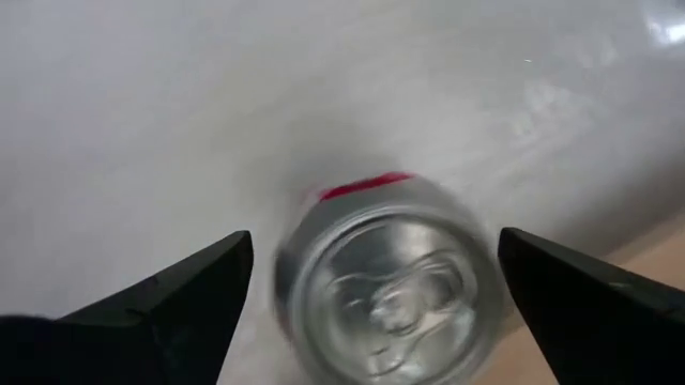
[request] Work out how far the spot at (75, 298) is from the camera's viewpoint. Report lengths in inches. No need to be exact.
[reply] About 8in from the camera.
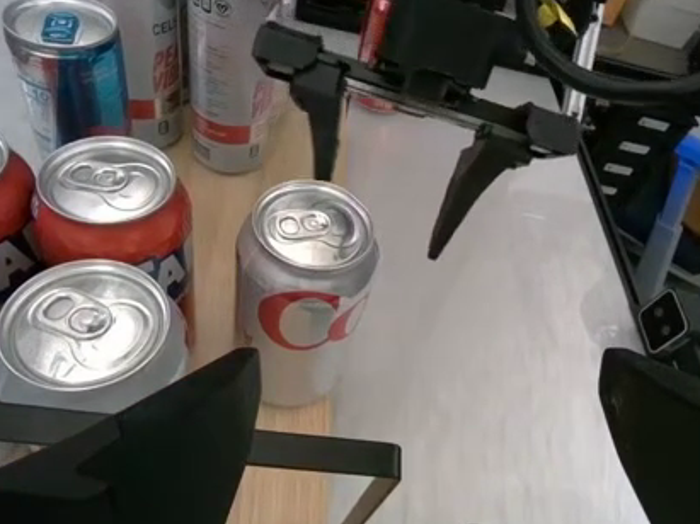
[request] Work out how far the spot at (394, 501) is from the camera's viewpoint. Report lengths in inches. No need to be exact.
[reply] About 13in from the camera.
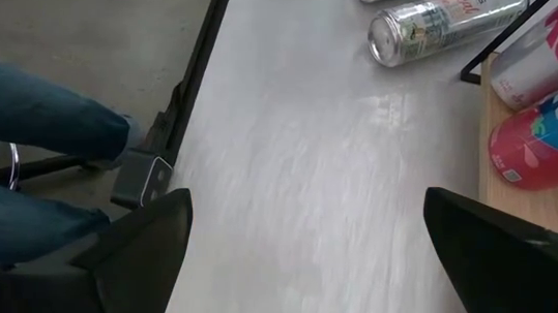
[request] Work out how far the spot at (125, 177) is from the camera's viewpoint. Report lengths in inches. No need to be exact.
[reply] About 10in from the camera.
